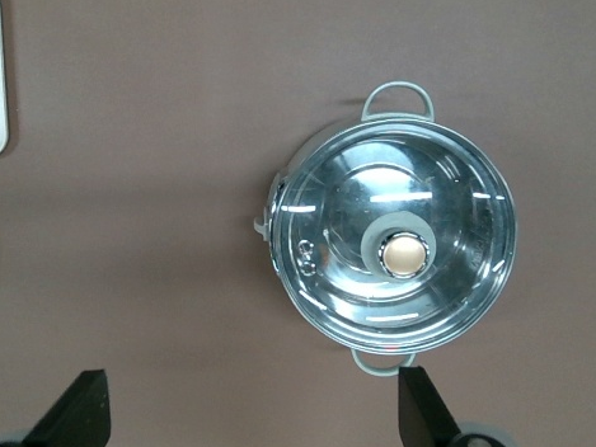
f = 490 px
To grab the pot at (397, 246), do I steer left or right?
From what I can see, right.
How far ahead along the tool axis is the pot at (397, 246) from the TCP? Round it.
27 cm forward.
